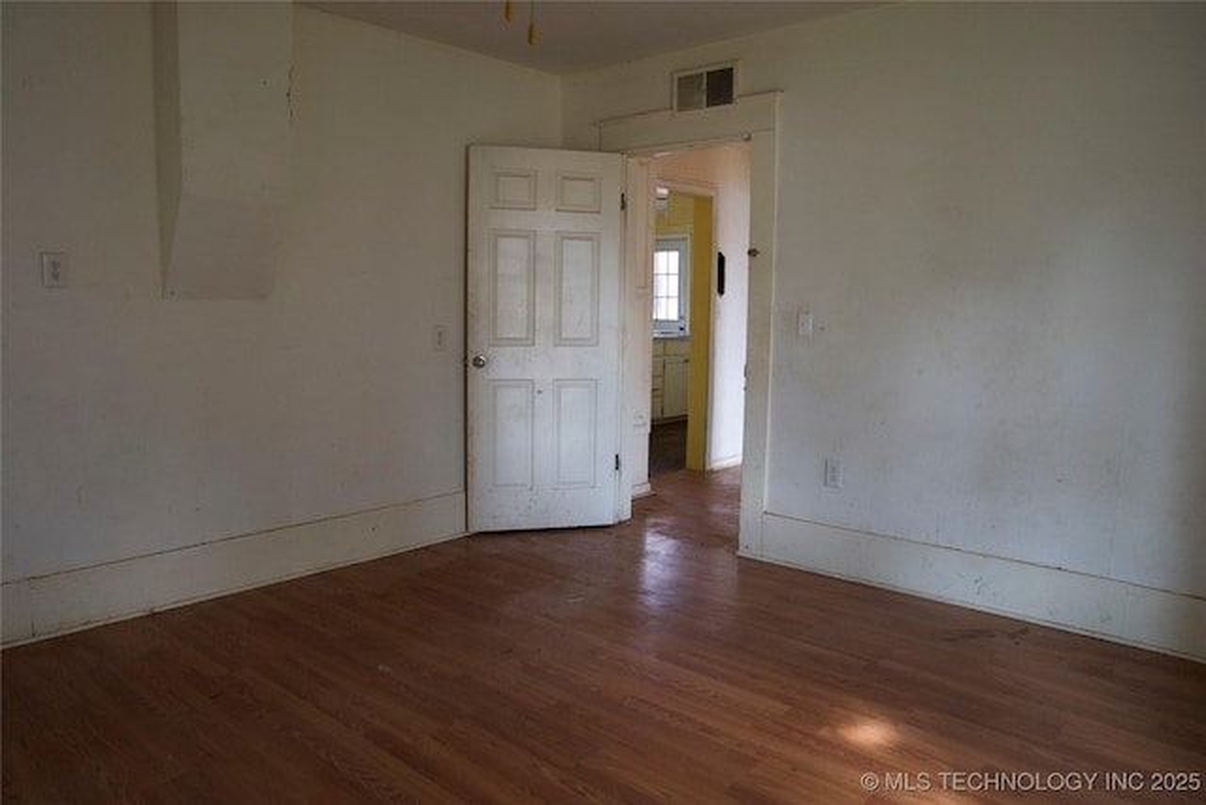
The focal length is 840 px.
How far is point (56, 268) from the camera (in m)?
3.062
